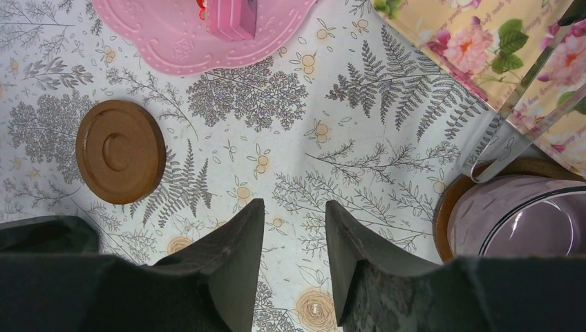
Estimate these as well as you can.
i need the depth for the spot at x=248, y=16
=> Approx. 0.247m
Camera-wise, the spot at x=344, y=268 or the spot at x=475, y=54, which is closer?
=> The spot at x=344, y=268
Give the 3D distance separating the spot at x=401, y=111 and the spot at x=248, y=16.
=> Approx. 0.148m
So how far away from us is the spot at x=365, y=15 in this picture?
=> Approx. 0.239m
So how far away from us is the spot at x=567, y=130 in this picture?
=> Approx. 0.205m
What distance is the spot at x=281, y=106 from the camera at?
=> Approx. 0.265m
